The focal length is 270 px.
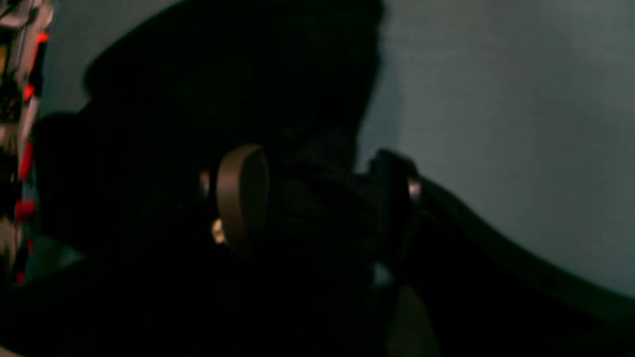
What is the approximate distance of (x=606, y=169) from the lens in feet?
0.245

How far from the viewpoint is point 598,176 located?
0.248 feet

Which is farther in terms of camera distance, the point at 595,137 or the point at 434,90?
the point at 434,90

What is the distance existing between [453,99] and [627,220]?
0.058 meters

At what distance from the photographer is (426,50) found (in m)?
0.100

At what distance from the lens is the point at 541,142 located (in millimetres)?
82

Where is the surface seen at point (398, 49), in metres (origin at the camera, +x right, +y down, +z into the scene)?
(0.031, -0.051, 0.106)

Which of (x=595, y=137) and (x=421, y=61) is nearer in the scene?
(x=595, y=137)

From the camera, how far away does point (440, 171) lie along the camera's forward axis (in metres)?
0.097

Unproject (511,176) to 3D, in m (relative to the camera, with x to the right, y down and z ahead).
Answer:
(0.061, -0.001, 0.086)

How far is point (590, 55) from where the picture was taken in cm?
7.7

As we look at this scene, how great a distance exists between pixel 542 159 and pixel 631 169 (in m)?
0.020

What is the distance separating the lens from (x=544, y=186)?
0.082 meters

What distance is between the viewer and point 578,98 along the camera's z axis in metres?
0.078

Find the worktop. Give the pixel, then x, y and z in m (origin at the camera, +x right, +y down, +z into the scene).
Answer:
(496, 99), at (0.058, -0.026, 0.089)

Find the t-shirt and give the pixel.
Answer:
[238,74]
